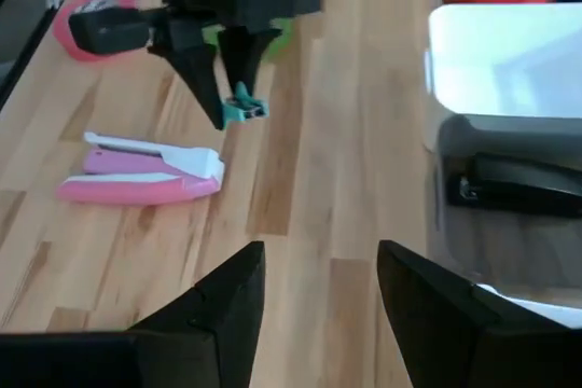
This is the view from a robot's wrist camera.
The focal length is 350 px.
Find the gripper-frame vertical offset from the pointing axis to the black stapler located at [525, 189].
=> Down 47 mm.
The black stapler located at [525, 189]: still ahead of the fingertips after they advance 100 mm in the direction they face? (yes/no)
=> Yes.
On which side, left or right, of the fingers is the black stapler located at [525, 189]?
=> Right.
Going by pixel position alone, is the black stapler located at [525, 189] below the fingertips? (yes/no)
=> No.
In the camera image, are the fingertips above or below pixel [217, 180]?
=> Below.
